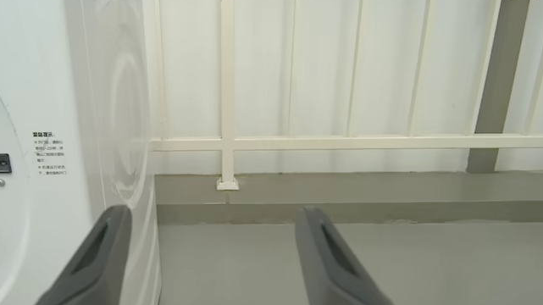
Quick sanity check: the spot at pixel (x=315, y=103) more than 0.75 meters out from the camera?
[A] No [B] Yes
B
